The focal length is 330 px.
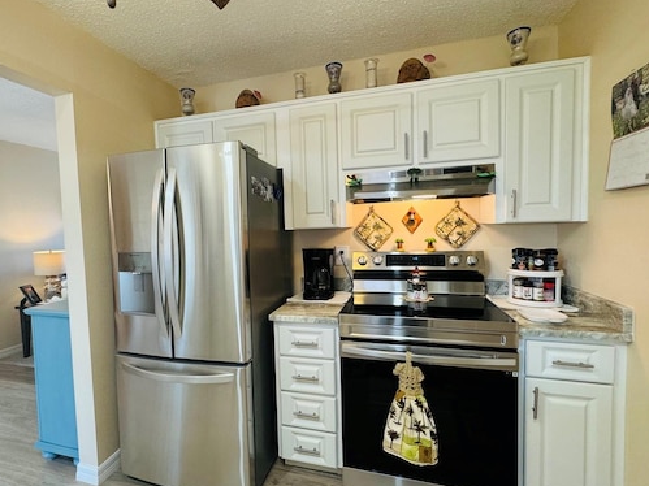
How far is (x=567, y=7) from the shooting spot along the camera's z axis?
1970 millimetres

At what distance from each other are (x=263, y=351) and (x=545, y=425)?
1.36m

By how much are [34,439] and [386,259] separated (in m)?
2.73

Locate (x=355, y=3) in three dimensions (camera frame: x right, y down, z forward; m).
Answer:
(0.15, -1.24, 1.74)

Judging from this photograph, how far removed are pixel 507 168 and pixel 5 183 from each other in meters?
5.12

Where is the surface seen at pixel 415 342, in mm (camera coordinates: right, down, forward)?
(421, 475, 1635)

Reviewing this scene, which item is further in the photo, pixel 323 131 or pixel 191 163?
pixel 323 131

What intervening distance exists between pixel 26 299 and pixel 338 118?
421cm

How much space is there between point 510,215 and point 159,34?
2240mm

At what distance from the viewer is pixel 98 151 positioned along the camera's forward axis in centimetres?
183

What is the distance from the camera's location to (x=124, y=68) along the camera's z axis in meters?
2.05

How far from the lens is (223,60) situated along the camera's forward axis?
7.20ft

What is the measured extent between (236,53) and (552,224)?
2260 millimetres

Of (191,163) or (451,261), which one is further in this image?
(451,261)

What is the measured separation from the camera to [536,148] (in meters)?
1.89

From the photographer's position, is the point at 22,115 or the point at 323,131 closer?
the point at 323,131

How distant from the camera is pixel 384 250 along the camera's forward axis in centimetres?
235

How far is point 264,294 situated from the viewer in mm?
1842

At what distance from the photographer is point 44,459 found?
6.28 ft

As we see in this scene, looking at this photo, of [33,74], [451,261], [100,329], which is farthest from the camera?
[451,261]

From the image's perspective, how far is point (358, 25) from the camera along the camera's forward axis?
6.36 feet

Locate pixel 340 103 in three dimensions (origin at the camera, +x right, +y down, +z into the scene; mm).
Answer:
(80, -846, 2033)

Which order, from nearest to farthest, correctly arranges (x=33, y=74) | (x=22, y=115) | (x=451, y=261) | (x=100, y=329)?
(x=33, y=74) → (x=100, y=329) → (x=451, y=261) → (x=22, y=115)
